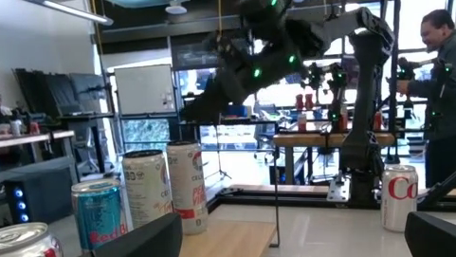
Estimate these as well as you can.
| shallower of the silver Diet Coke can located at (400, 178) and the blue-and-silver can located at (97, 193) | the blue-and-silver can |
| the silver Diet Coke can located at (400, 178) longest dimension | 12.9 cm |
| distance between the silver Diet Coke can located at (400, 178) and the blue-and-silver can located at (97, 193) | 49.0 cm |
